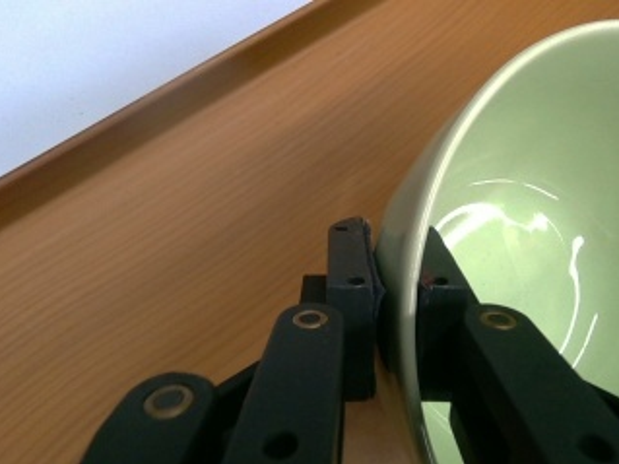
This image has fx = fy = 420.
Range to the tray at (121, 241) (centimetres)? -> Approximately 12.7 centimeters.
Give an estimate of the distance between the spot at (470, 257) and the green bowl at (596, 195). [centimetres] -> Around 4.5 centimeters.
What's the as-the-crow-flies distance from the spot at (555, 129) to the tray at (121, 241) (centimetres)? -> I'd say 13.1 centimeters.
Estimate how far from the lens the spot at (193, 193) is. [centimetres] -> The depth is 13.3 centimeters.
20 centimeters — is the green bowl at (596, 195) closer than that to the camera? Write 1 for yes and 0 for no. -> 1
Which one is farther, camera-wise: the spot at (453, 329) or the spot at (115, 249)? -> the spot at (115, 249)
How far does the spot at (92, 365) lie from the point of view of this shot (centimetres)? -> Roughly 12.1 centimeters from the viewpoint.
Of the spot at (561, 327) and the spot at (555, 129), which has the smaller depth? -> That would be the spot at (555, 129).
